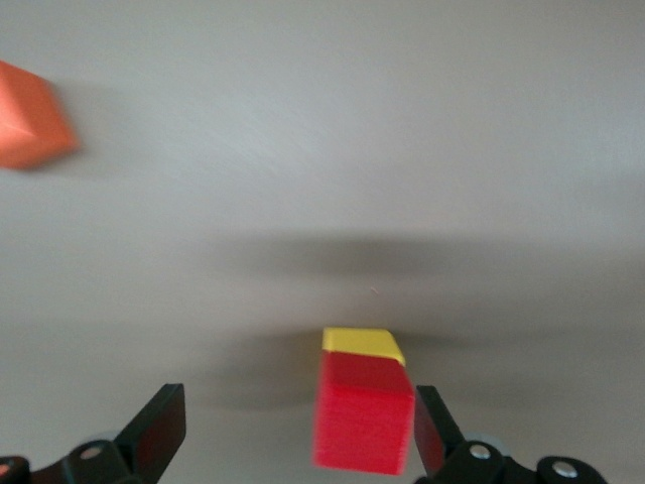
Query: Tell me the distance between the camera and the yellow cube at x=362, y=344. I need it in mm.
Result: Approximately 274 millimeters.
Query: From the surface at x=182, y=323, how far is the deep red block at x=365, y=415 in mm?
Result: Approximately 161 millimeters.
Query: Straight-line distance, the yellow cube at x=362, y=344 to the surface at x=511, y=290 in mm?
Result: Approximately 126 millimeters.
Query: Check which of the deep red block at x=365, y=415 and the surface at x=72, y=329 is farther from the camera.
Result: The surface at x=72, y=329.
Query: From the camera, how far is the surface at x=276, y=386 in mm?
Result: Approximately 307 millimeters.
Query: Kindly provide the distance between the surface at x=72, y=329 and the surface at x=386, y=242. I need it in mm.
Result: Approximately 248 millimeters.
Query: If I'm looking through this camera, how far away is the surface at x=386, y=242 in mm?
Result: Approximately 292 millimeters.
